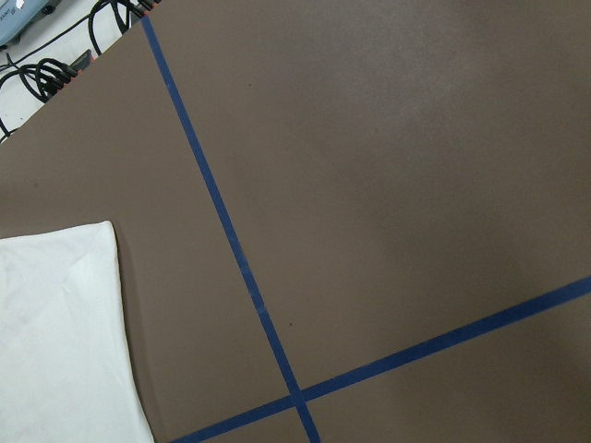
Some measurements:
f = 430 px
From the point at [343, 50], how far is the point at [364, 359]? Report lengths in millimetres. Around 251 mm.
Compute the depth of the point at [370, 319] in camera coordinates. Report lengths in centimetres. The camera is 33.3 cm from the point at [370, 319].
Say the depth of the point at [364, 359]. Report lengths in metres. Its depth is about 0.334 m.
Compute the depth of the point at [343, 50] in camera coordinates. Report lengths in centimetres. 35.4 cm.
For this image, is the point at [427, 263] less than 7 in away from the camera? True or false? false
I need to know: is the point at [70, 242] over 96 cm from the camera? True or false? false
